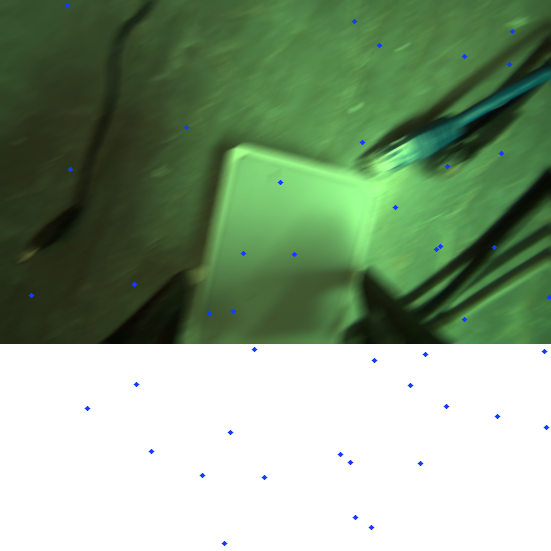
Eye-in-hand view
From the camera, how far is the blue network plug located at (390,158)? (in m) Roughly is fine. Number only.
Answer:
0.10
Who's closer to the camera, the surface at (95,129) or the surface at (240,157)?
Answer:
surface at (240,157)
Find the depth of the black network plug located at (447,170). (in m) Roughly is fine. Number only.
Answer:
0.10
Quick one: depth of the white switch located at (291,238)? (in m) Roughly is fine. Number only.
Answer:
0.09
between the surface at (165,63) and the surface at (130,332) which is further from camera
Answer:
surface at (165,63)
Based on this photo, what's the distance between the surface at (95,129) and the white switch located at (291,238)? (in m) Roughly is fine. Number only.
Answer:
0.12
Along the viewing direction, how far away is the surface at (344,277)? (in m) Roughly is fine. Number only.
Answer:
0.09
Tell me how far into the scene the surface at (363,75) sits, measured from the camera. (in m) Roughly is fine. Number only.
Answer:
0.11
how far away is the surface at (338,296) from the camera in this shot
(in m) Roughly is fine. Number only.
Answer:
0.09
